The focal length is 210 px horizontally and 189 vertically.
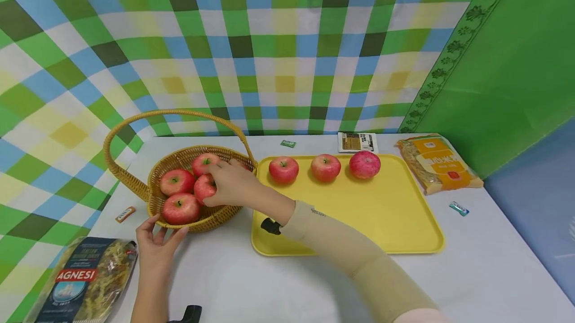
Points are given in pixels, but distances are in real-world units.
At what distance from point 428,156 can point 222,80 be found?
0.625 meters

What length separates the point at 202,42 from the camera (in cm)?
50.2

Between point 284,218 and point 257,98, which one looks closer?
point 284,218

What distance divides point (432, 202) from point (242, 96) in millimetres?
609

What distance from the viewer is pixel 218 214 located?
0.449 metres

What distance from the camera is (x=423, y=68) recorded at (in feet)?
1.816

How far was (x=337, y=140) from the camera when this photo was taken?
0.709 metres

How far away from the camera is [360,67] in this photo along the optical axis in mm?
531

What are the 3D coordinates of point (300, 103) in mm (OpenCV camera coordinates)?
(51, -195, 633)

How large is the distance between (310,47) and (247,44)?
5.86 inches

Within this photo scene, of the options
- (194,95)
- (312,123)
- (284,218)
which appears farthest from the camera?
(312,123)

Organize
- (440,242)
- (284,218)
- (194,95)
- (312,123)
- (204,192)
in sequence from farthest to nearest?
(312,123), (194,95), (440,242), (204,192), (284,218)

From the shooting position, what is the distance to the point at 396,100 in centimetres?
64.6

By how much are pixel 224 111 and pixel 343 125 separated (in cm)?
38.9

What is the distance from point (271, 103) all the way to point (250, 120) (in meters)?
0.105

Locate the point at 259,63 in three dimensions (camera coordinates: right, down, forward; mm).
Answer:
(-62, -280, 539)

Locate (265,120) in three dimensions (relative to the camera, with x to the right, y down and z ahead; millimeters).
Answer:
(-61, -154, 700)

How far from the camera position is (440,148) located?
60.9 centimetres

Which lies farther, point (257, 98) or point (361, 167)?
point (257, 98)

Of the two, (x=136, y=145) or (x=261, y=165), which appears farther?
(x=136, y=145)

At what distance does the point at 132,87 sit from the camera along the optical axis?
58.0 cm

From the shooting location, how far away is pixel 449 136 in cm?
69.0

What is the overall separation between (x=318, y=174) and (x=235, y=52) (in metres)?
0.395
